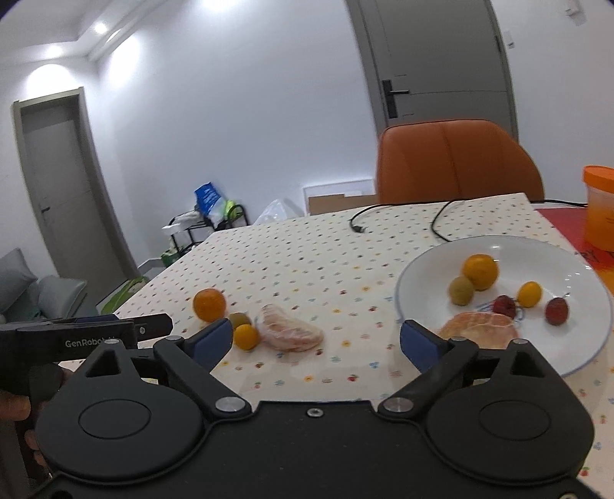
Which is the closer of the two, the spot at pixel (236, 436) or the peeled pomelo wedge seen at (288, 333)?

spot at pixel (236, 436)

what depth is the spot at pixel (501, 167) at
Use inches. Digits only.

23.8

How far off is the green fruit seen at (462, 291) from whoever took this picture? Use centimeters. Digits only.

23.9

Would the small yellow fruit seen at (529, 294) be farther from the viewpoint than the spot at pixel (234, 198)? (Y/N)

N.

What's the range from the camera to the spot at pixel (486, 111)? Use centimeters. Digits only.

130.2

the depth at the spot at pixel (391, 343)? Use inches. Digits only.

9.3

